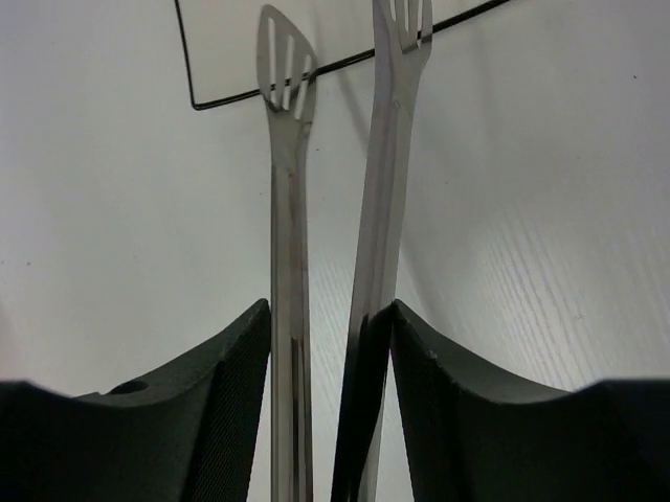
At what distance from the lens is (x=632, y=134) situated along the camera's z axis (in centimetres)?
19.3

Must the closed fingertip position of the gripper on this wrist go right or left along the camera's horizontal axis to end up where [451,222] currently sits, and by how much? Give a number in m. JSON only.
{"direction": "right", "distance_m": 0.066}

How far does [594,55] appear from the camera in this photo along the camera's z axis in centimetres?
19.4

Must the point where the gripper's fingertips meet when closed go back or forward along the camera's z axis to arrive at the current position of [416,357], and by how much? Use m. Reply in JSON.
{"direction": "back", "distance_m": 0.050}

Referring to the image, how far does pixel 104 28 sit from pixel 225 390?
0.295m

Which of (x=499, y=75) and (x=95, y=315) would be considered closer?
(x=499, y=75)

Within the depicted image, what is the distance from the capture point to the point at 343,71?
0.230 m

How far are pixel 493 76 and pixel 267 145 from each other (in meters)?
0.131

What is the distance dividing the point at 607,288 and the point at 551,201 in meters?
0.051

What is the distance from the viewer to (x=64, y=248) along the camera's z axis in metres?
0.304

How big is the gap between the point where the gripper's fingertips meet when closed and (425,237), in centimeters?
9.7

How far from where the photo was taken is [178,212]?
0.889ft

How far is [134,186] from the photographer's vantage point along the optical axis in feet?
0.918

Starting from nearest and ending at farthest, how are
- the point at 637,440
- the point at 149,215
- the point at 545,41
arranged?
the point at 637,440
the point at 545,41
the point at 149,215

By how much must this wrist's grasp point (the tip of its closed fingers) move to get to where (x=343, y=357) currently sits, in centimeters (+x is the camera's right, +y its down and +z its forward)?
(0.8, 4.2, 9.6)

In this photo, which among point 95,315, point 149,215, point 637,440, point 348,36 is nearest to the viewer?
point 637,440

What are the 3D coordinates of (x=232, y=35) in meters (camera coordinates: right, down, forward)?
(-0.059, -0.129, 0.240)

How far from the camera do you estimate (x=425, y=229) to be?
225 mm

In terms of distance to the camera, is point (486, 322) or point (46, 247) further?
point (46, 247)

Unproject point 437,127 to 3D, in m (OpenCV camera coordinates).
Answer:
(0.056, -0.067, 0.218)

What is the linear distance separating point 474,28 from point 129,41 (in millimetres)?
220

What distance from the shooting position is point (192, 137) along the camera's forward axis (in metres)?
0.263

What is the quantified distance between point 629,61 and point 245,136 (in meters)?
0.204

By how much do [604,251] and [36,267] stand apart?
382 mm

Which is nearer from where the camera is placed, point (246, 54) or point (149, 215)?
point (246, 54)

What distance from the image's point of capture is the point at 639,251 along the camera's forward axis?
0.643 ft

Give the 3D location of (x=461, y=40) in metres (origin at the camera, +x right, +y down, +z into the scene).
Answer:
(0.067, -0.110, 0.211)
